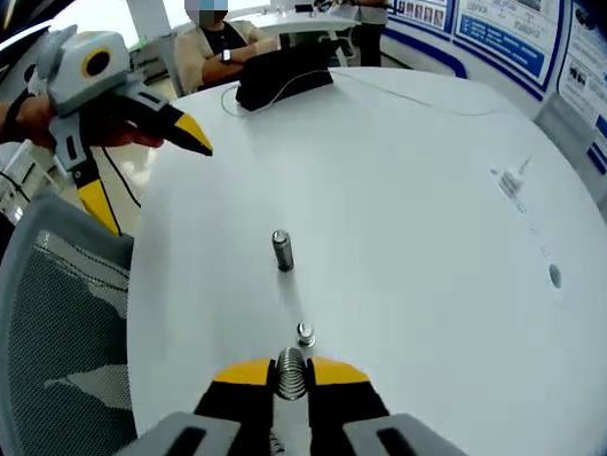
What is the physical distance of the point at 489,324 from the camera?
0.635ft

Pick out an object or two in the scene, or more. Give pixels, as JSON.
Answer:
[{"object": "small spring", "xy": [288, 372]}, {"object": "mesh chair", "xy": [60, 342]}]

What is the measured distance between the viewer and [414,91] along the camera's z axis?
0.496 meters

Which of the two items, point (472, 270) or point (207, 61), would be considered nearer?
point (472, 270)

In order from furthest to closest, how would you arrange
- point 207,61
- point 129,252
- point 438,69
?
point 438,69
point 207,61
point 129,252

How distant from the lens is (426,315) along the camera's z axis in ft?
0.683

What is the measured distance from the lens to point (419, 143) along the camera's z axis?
1.185ft

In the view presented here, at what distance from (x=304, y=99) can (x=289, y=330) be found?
44.2cm

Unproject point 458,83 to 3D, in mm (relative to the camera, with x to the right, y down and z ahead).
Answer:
(537, -510, 592)

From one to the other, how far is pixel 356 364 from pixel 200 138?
24.8 centimetres

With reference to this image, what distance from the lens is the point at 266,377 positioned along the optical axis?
8.0cm

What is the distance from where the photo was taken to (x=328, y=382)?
7.7cm

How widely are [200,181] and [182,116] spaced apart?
0.493 feet

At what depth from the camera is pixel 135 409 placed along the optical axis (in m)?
0.151

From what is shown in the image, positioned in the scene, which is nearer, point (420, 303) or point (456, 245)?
point (420, 303)

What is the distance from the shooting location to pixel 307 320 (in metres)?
0.213

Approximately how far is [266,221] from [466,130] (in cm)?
46.4

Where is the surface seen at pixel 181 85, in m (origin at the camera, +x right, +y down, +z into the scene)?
(-0.578, -0.710, 0.917)
